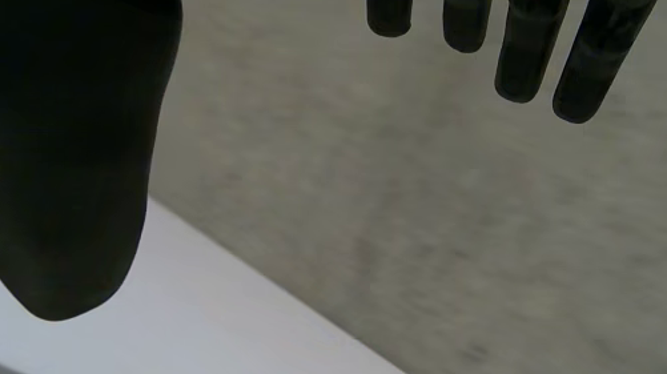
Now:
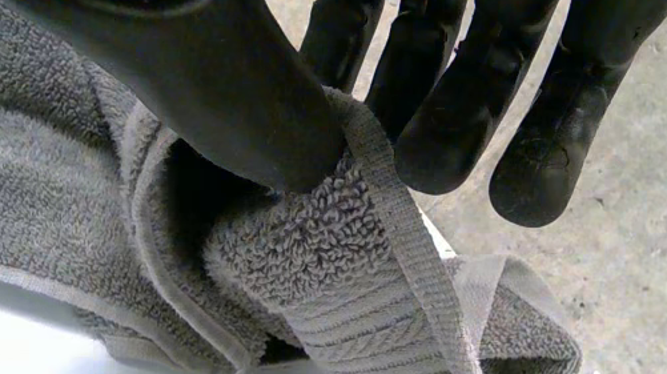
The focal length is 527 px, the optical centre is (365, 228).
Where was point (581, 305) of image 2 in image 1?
[477, 350]
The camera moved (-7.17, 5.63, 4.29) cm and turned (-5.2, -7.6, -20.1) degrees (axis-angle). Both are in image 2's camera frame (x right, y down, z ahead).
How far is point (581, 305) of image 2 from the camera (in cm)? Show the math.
Same point in image 1: (477, 350)
Lens distortion: small
Corrected for the turn = (477, 350) rotated by (5.2, 7.6, 20.1) degrees = (506, 348)
Disparity in x = 506 - 581 = -75 px
Pixels from centre = 506 - 365 = 141 px
Depth = (focal length * move right - pixels from centre * move ahead) / disparity = (527 * (-7.17) - 141 * 4.29) / (-75) = (-3778.59 - 604.89) / (-75) = -4383.48 / (-75) = 58.4 cm
